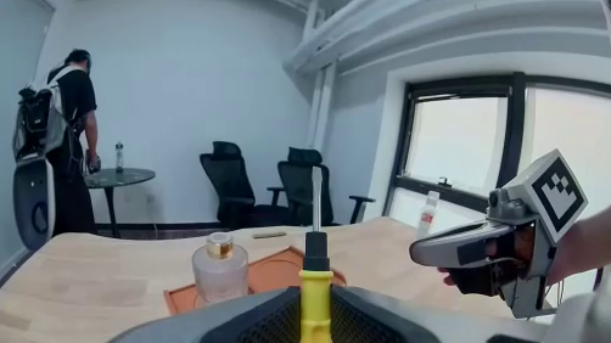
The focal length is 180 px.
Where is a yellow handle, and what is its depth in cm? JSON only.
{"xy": [312, 341], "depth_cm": 9.1}
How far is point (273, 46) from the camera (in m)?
1.727
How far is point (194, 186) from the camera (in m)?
1.762
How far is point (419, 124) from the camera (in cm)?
138.2
